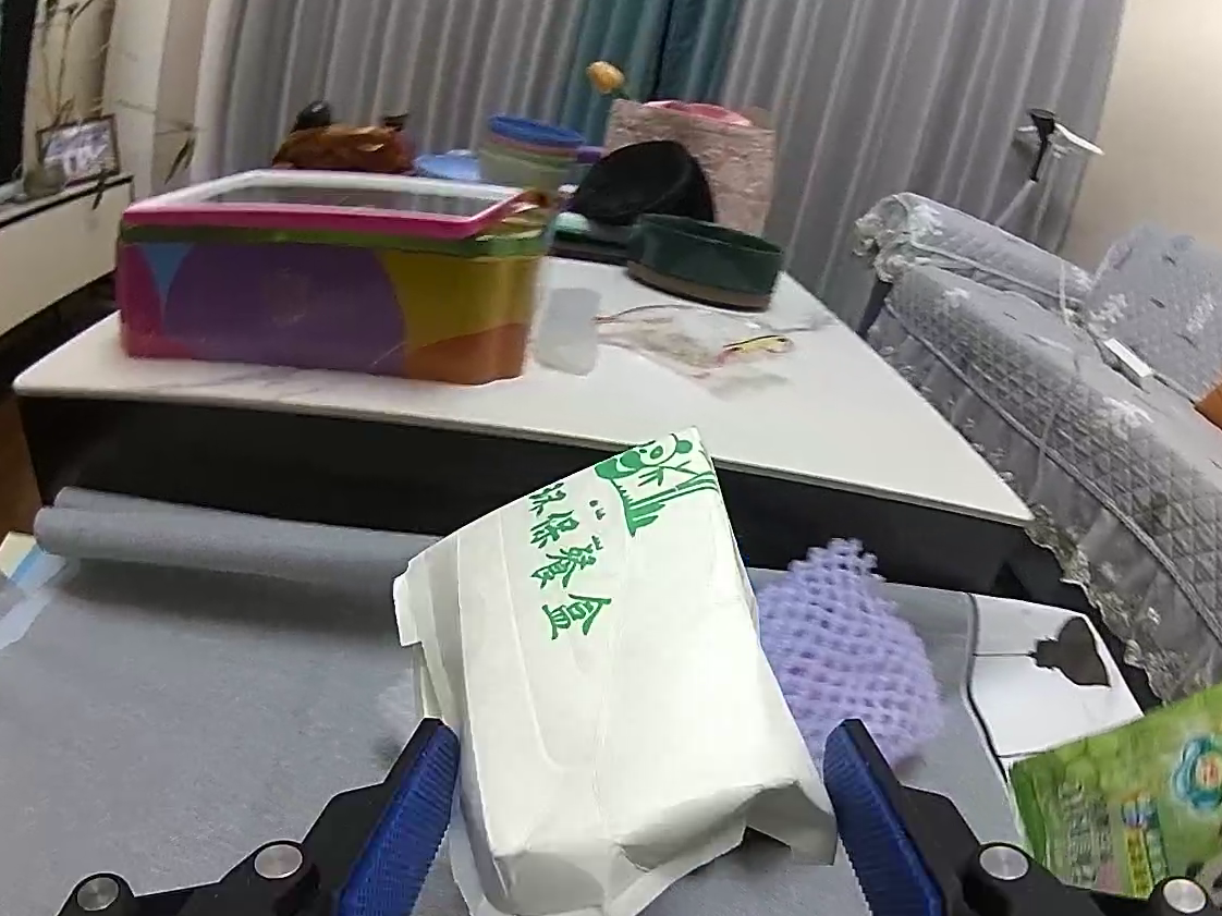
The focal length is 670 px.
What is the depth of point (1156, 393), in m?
1.027
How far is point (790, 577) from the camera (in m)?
0.292
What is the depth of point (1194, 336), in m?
1.192
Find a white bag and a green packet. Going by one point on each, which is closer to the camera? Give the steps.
White bag: at (581, 636), depth ≈ 11.8 cm
Green packet: at (1186, 789), depth ≈ 15.5 cm
Depths: 11.8 < 15.5
Answer: white bag
